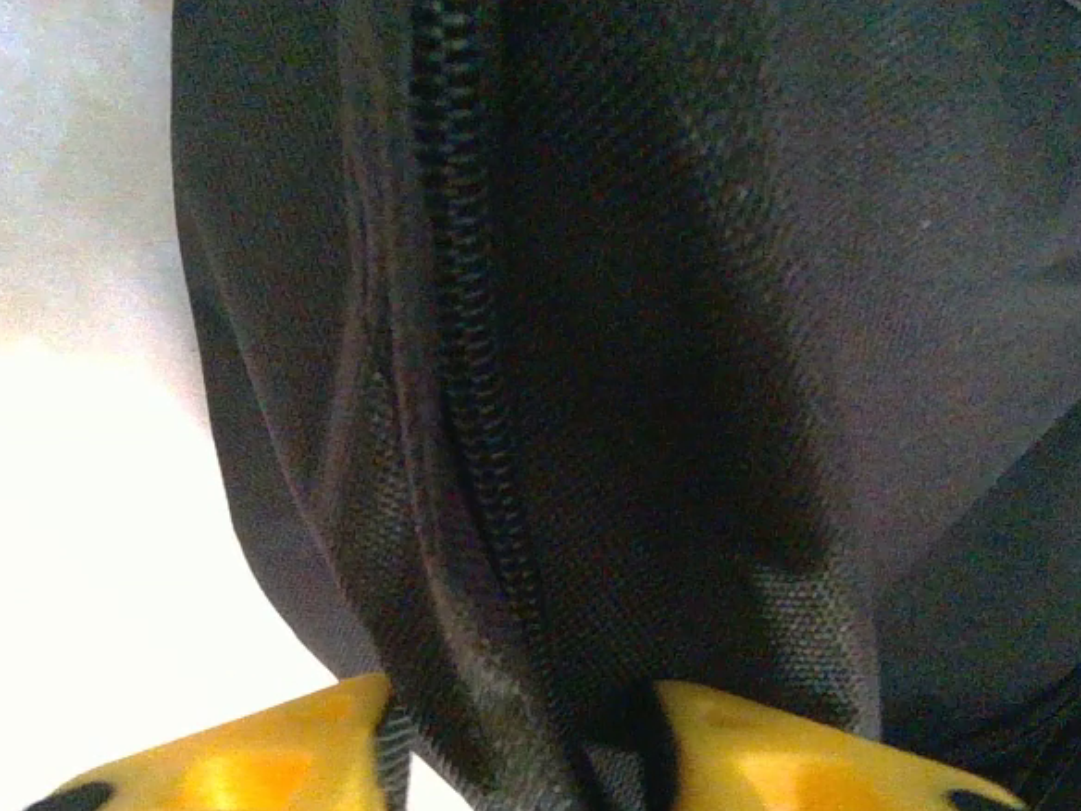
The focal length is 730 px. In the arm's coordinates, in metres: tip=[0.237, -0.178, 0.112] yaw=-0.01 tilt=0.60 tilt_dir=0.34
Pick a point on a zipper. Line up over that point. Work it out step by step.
Zipper: at (469, 367)
Going straight down, the gripper lands at: (527, 712)
Gap right in the picture ≈ -0.013 m
Gap up in the picture ≈ 0.047 m
Picture right, in the arm's axes = (cos(yaw), sin(yaw)) = (cos(-0.01), sin(-0.01)) = (1.000, -0.010)
Picture up, in the arm's axes = (-sin(yaw), cos(yaw)) = (0.010, 1.000)
Move = gap right * picture right + gap up * picture up = -0.013 * (1.000, -0.010) + 0.047 * (0.010, 1.000) = (-0.013, 0.047) m
New position = tip + move = (0.237, -0.178) + (-0.013, 0.047) = (0.224, -0.131) m
Length of the move = sqrt((-0.013)^2 + 0.047^2) = 0.049 m
Lined up already (within 0.02 m)? 0.049 >= 0.02, so no
